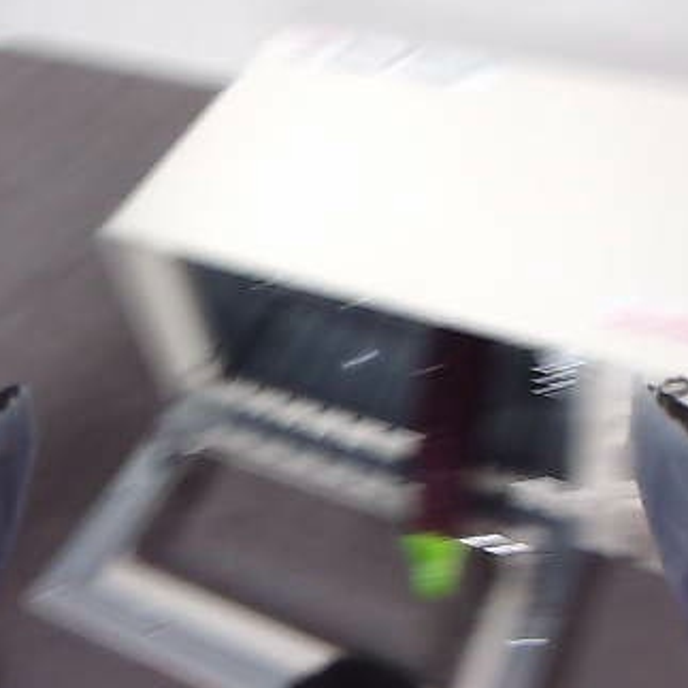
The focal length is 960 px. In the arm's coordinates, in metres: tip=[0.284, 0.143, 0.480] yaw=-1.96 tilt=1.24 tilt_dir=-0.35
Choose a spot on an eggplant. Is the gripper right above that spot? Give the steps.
Eggplant: pixel (446, 452)
Going straight down, the gripper lands: below the image
Gap right in the image ≈ 0.027 m
Gap up in the image ≈ 0.251 m
Image right, in the arm's axes = (cos(yaw), sin(yaw)) = (cos(-1.96), sin(-1.96)) = (-0.379, -0.925)
Image up, in the arm's axes = (-sin(yaw), cos(yaw)) = (0.925, -0.379)
Move = gap right * image right + gap up * image up = 0.027 * (-0.379, -0.925) + 0.251 * (0.925, -0.379) = (0.222, -0.120) m
Goal = tip + move = (0.284, 0.143) + (0.222, -0.120) = (0.506, 0.023) m
Length of the move = sqrt(0.222^2 + (-0.120)^2) = 0.252 m
Lined up (within 0.02 m)? 0.252 >= 0.02, so no
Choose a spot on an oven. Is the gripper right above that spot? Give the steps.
Oven: pixel (495, 197)
Going straight down, the gripper lands: below the image
Gap right in the image ≈ 0.063 m
Gap up in the image ≈ 0.345 m
Image right, in the arm's axes = (cos(yaw), sin(yaw)) = (cos(-1.96), sin(-1.96)) = (-0.379, -0.925)
Image up, in the arm's axes = (-sin(yaw), cos(yaw)) = (0.925, -0.379)
Move = gap right * image right + gap up * image up = 0.063 * (-0.379, -0.925) + 0.345 * (0.925, -0.379) = (0.295, -0.189) m
Goal = tip + move = (0.284, 0.143) + (0.295, -0.189) = (0.579, -0.046) m
Length of the move = sqrt(0.295^2 + (-0.189)^2) = 0.350 m
Lined up (within 0.02 m)? 0.350 >= 0.02, so no
